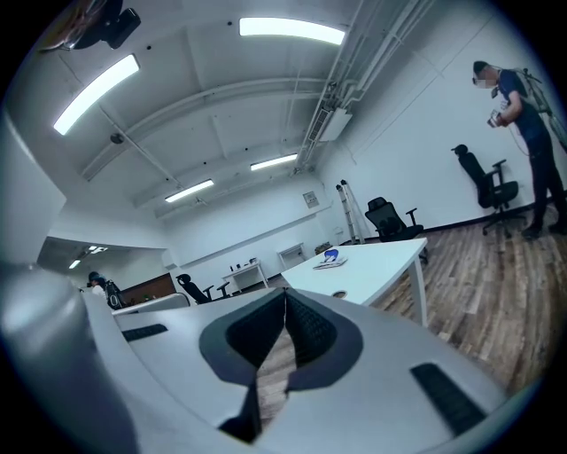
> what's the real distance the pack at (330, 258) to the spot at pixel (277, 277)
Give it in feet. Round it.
11
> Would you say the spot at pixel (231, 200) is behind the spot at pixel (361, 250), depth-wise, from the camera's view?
Yes
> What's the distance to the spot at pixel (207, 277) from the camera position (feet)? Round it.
12
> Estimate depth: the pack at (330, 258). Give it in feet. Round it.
3
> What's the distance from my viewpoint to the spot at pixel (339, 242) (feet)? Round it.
14
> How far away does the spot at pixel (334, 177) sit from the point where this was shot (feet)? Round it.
13
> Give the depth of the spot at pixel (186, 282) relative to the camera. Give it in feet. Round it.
5
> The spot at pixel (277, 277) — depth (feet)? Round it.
13
